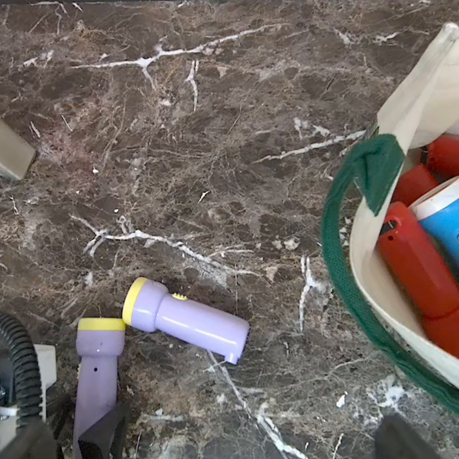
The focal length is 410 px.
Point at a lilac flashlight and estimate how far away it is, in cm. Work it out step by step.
Pixel: (157, 309)
Endpoints: (126, 298), (245, 341)
Apparent span = √((245 - 126)² + (341 - 298)²) = 127 px
True span ≈ 11.8 cm
Distance from the camera = focal length · true span / apparent span = 410 · 11.8 / 127 = 38.1 cm
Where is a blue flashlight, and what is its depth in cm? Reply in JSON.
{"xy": [448, 216], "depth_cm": 32.0}
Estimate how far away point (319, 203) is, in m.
0.441
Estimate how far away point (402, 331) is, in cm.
21.7
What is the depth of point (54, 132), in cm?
51.2
